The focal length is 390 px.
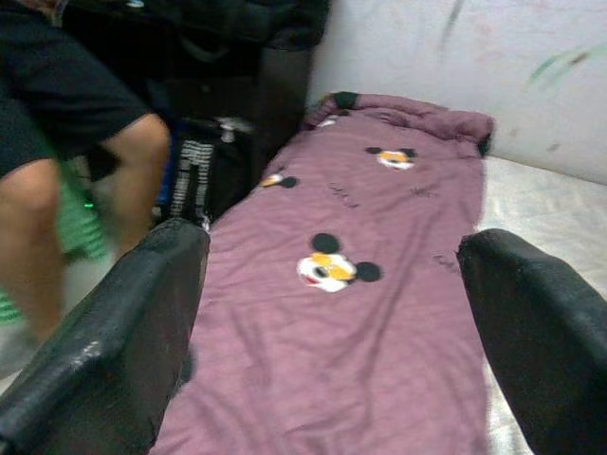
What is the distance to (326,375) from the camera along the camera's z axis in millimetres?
470

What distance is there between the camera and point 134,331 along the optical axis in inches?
2.37

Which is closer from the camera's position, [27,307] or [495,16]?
[27,307]

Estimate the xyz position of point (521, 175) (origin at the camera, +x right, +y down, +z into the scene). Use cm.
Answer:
(62.8, -13.5, 111.1)

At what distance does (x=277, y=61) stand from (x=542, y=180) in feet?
2.700

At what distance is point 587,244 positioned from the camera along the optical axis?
85.5cm

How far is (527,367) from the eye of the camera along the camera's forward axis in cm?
7.3

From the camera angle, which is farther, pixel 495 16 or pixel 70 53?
pixel 495 16

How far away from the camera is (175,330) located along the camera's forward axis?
0.260 ft

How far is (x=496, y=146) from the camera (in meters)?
1.220

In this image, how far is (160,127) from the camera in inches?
35.85

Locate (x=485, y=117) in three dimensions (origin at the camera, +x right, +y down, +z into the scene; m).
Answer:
(0.518, -0.300, 1.097)

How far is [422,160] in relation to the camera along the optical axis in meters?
1.020

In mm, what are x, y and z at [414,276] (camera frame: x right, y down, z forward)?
(187, 89, 644)

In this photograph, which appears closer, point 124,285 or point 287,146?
point 124,285

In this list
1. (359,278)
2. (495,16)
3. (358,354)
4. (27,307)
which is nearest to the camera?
(358,354)

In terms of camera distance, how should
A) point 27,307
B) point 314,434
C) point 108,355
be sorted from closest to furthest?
1. point 108,355
2. point 314,434
3. point 27,307

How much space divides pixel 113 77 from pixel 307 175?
49.3 cm

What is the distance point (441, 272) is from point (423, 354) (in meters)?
0.192

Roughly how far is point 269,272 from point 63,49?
681 millimetres

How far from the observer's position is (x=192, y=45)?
978 millimetres

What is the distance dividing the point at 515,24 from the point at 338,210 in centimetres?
77.3

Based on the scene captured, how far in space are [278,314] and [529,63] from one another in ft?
3.405
